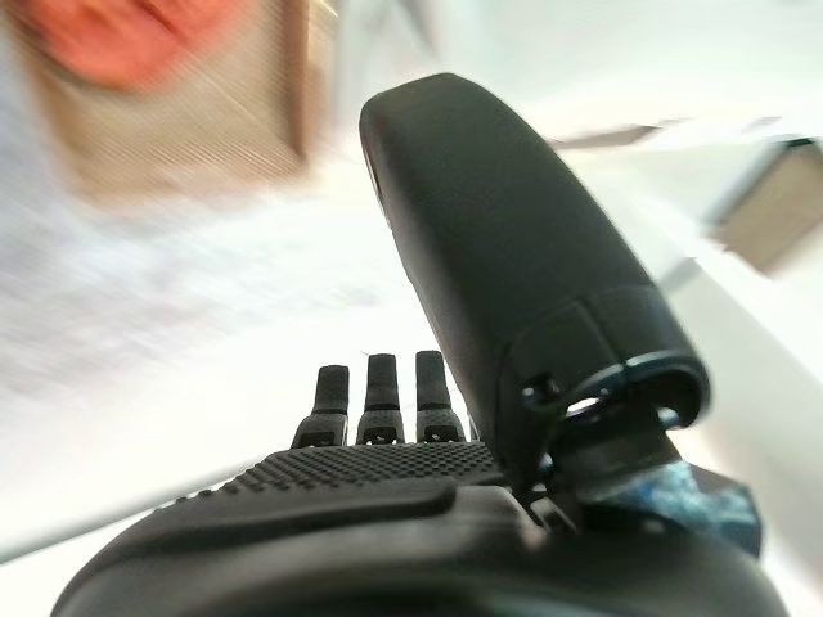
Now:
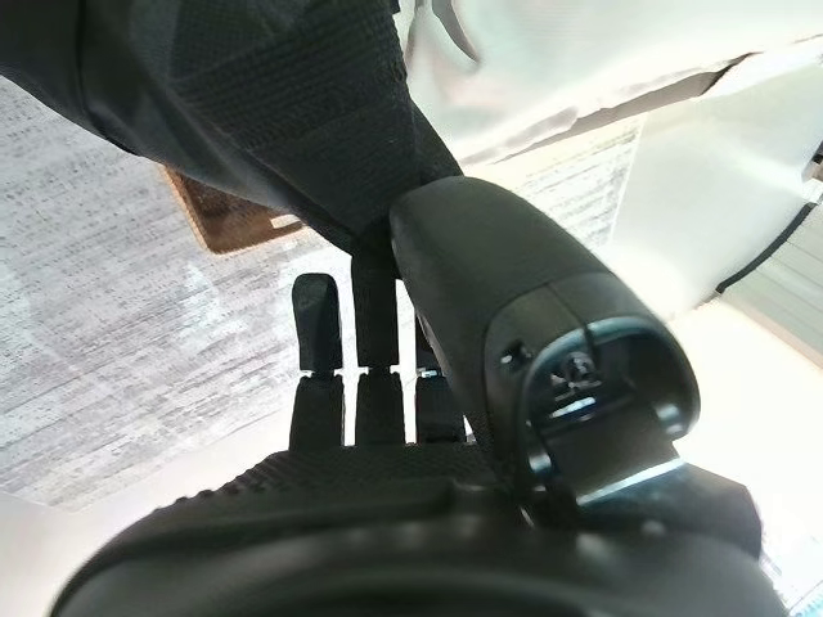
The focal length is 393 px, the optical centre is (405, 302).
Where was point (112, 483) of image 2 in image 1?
out of view
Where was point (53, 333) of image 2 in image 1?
out of view
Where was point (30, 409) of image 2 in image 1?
out of view
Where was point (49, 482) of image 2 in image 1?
out of view
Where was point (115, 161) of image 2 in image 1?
out of view
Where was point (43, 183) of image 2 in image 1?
out of view
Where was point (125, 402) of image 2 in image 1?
out of view
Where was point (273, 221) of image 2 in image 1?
[155, 173]
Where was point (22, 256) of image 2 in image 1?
out of view
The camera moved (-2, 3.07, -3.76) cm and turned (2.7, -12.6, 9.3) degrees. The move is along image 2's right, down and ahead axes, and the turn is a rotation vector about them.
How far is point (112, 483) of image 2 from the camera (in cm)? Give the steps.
Match in image 1: out of view, so can't triangulate
Depth ≈ 127.6 cm
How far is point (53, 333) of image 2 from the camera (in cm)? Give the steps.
Match in image 1: out of view, so can't triangulate
Depth ≈ 87.0 cm
